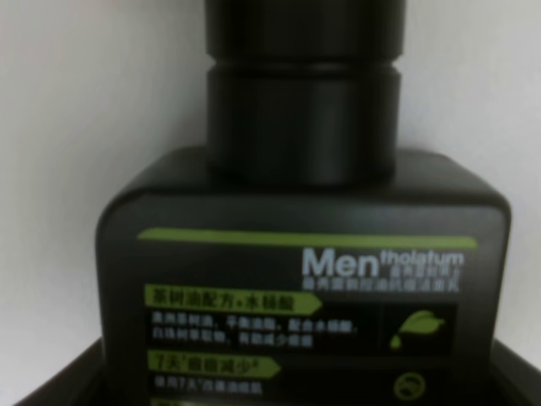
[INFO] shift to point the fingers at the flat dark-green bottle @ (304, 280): 0 centimetres right; 4 centimetres up
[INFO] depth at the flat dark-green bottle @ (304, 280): 7 centimetres
